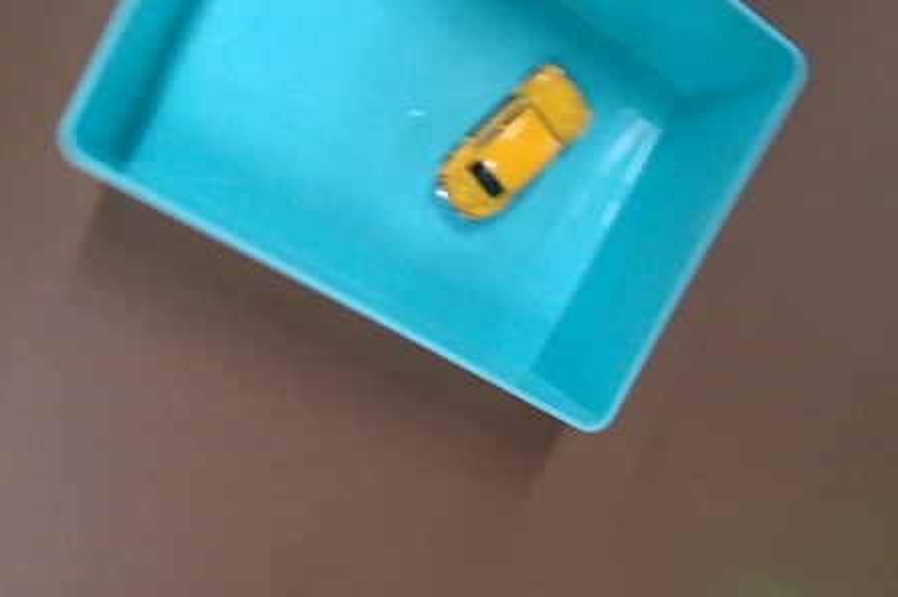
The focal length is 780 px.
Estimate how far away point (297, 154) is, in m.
0.475
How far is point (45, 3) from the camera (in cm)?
43.0
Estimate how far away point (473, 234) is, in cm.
51.3
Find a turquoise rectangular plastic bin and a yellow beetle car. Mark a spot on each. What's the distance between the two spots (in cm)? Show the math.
Turquoise rectangular plastic bin: pixel (317, 27), depth ≈ 46.5 cm
Yellow beetle car: pixel (547, 113), depth ≈ 48.5 cm
Offset in the image plane ≈ 14.9 cm
Depth offset = 48.5 − 46.5 = 2.0 cm
Distance = √(offset in the image plane² + depth offset²) = √(14.9² + 2.0²) = 15.0 cm
